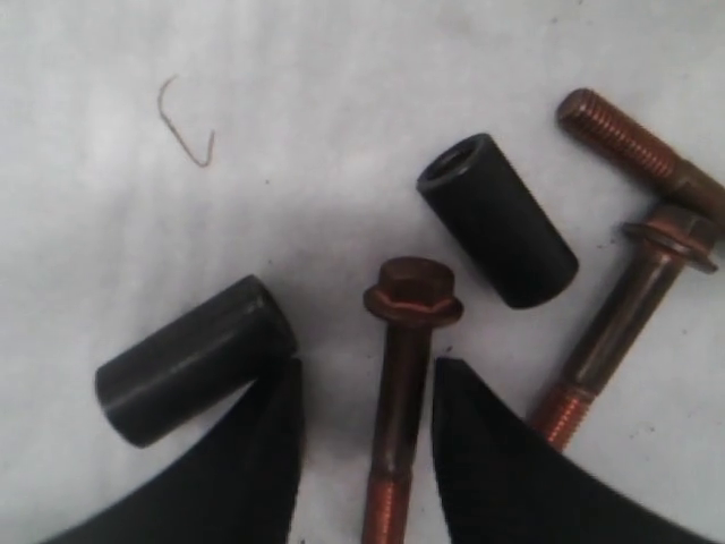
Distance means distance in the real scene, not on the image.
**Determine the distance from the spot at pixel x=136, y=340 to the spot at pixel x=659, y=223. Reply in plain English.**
It's about 11.3cm.

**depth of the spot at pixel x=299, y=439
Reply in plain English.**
11.2cm or so.

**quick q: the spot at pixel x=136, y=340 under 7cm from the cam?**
No

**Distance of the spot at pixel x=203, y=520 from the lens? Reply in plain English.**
Close to 6.3cm.

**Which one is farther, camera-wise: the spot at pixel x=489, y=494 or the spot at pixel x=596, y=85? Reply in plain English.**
My answer is the spot at pixel x=596, y=85.

